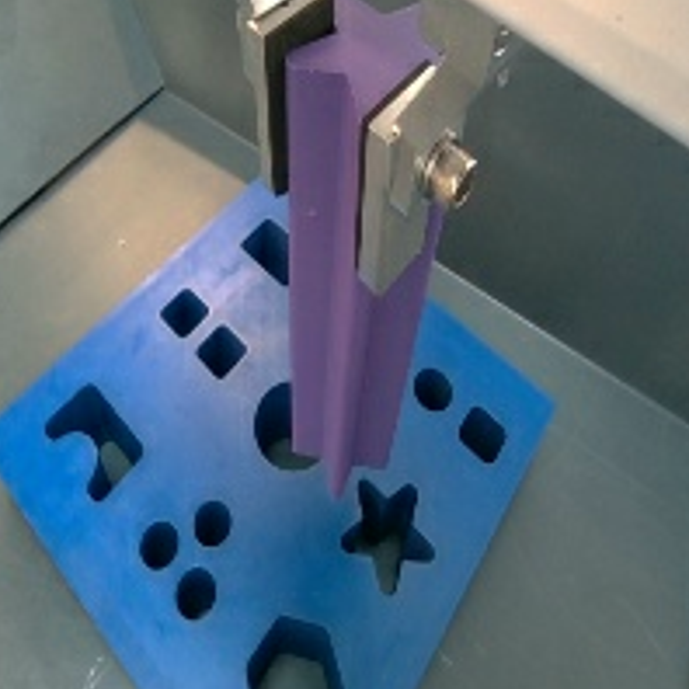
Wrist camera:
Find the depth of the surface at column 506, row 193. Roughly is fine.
0.38 meters.

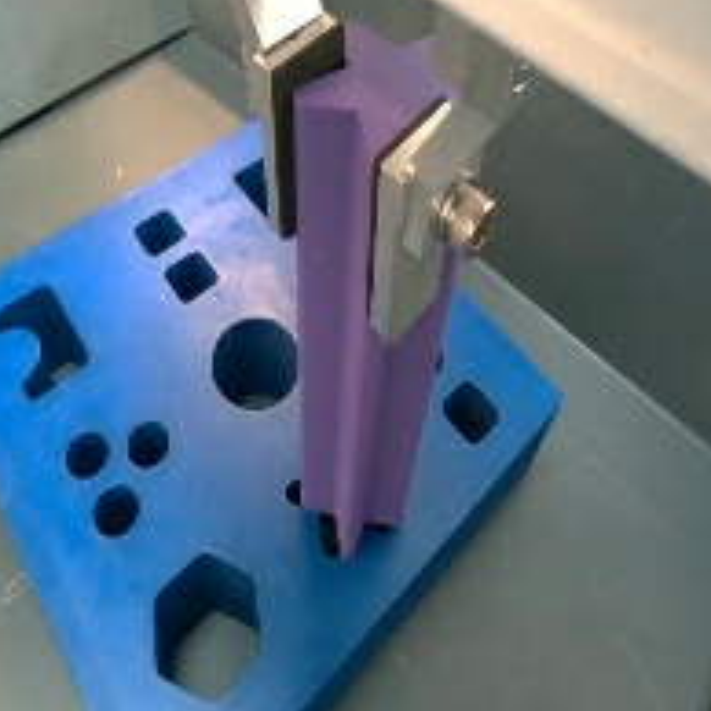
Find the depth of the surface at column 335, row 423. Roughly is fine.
0.19 meters.

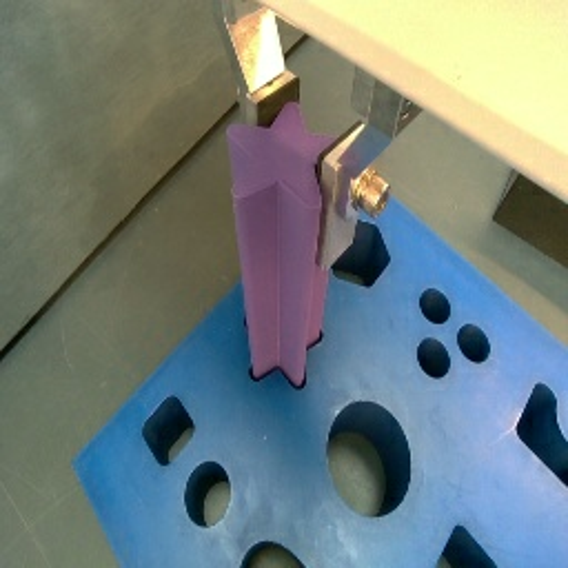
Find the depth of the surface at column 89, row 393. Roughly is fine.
0.24 meters.

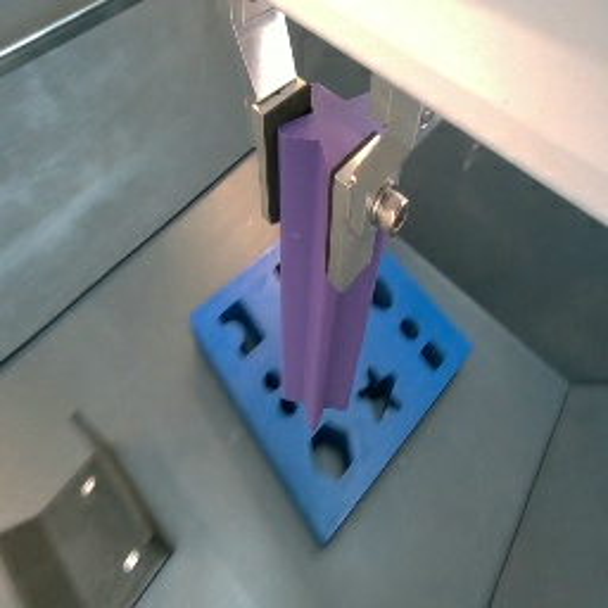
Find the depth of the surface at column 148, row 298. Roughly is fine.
0.48 meters.

